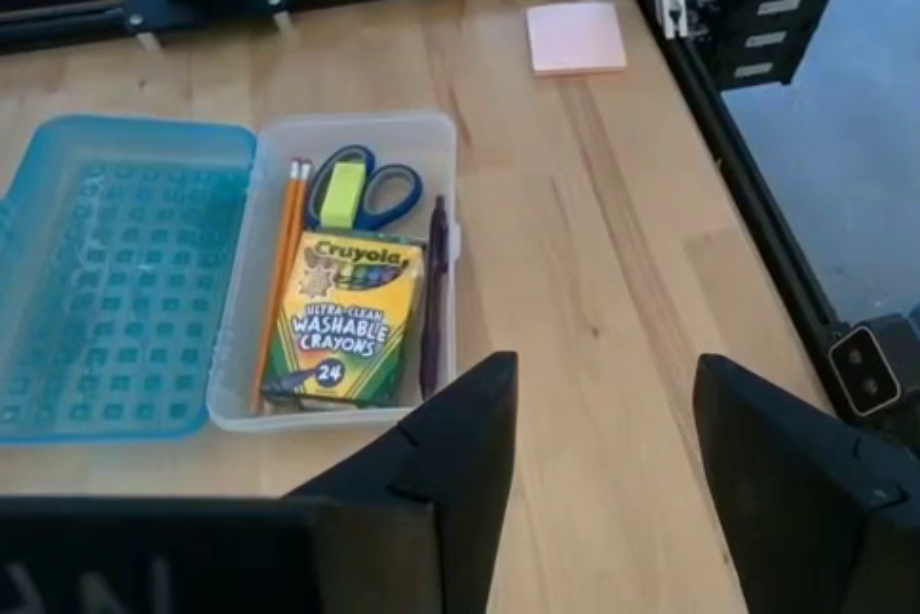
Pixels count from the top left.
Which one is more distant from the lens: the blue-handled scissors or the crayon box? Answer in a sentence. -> The blue-handled scissors, it's more distant.
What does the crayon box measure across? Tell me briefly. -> Roughly 3.0 inches.
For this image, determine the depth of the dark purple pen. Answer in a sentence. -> I'd estimate 15.0 inches.
